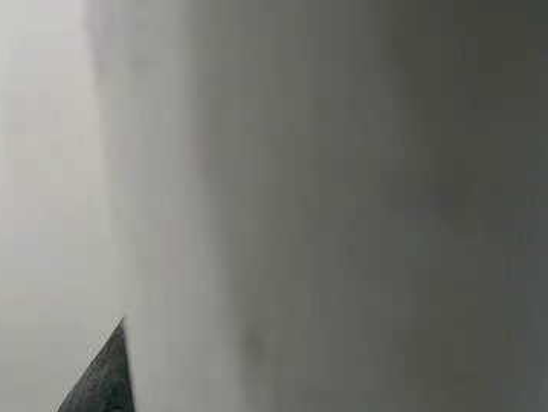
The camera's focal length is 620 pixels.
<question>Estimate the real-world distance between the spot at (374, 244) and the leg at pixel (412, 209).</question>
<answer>1.0 centimetres</answer>
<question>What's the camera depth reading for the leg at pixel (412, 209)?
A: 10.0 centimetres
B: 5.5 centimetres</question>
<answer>A</answer>
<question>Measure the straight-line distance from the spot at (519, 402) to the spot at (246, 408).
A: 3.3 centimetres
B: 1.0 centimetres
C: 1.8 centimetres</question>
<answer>A</answer>
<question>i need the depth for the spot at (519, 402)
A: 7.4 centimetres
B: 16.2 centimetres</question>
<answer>A</answer>
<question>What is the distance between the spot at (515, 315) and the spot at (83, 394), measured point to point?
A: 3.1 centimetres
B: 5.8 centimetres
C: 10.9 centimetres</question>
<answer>B</answer>
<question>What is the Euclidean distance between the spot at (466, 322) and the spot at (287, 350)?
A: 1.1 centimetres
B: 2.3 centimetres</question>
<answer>B</answer>
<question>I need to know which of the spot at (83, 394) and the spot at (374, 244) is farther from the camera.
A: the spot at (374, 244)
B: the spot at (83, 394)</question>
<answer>A</answer>
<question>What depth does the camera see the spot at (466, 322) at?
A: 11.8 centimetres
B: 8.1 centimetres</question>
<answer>B</answer>
